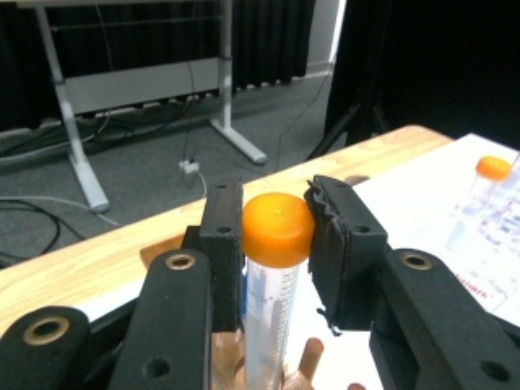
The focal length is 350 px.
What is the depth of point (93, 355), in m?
0.062
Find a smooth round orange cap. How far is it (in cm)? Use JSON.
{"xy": [278, 225], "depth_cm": 8.6}
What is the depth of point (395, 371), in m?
0.066
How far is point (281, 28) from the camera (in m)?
2.301
